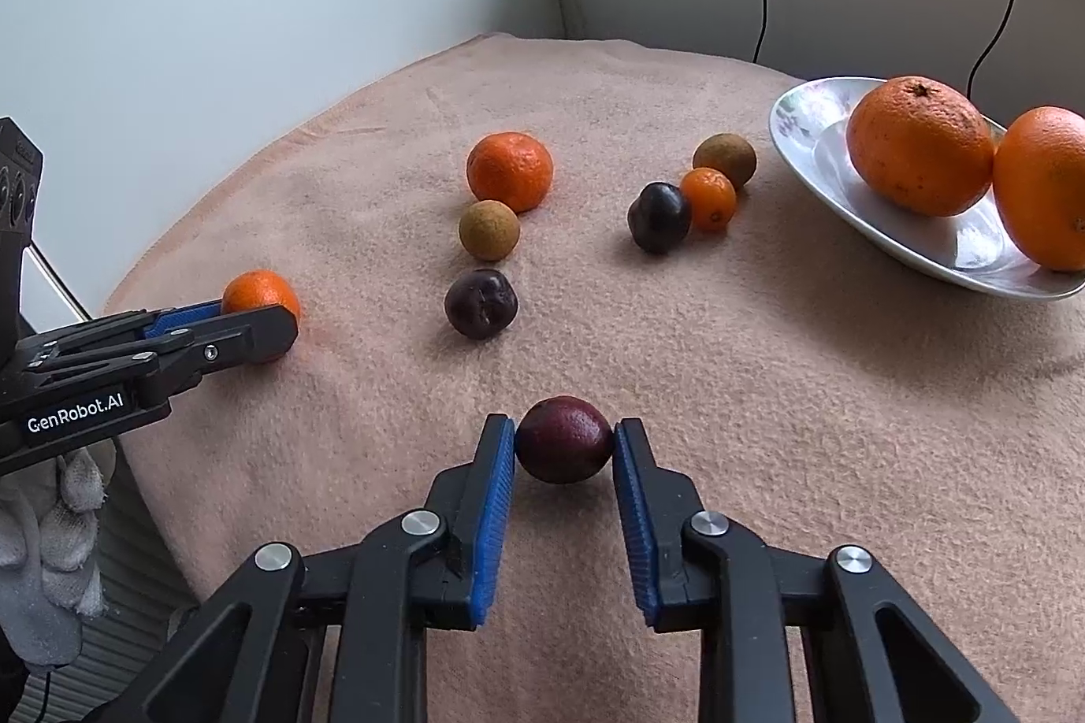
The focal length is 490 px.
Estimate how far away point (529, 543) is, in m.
0.117
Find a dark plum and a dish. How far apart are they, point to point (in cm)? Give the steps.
Dark plum: at (481, 304), depth ~ 16.1 cm
Dish: at (800, 127), depth ~ 20.3 cm
Gap in the image plane ~ 16.8 cm
Depth gap = 20.3 - 16.1 = 4.2 cm
Distance = sqrt(gap in the image plane**2 + depth gap**2) = sqrt(16.8**2 + 4.2**2) = 17.3 cm
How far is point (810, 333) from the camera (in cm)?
15.0
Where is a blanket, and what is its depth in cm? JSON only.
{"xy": [831, 410], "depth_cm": 12.6}
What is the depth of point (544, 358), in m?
0.160
